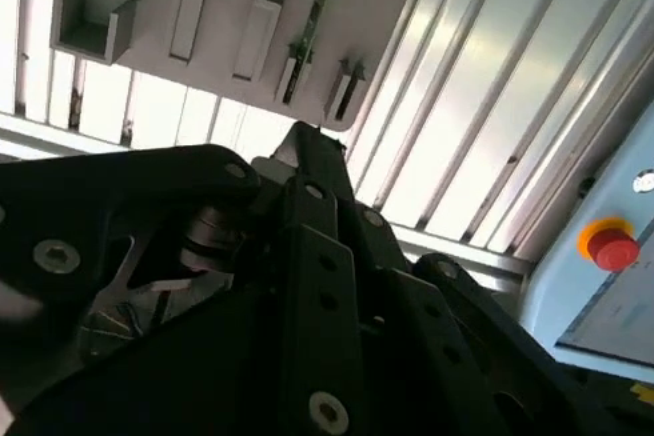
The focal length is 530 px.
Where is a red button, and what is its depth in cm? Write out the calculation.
Position in the image: (614, 248)
Edges: (594, 261), (631, 237)
Apparent size = √((631 - 594)² + (261 - 237)²) = 44 px
True size ≈ 2.8 cm
Distance = focal length · true size / apparent size = 530 · 2.8 / 44 = 33.7 cm
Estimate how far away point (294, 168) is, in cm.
14.5
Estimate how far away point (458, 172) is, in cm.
39.6
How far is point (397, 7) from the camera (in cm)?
32.9
